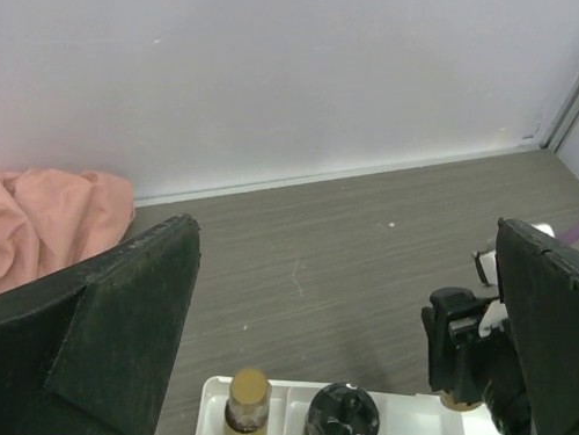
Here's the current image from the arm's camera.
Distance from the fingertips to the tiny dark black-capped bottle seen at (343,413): 32 cm.
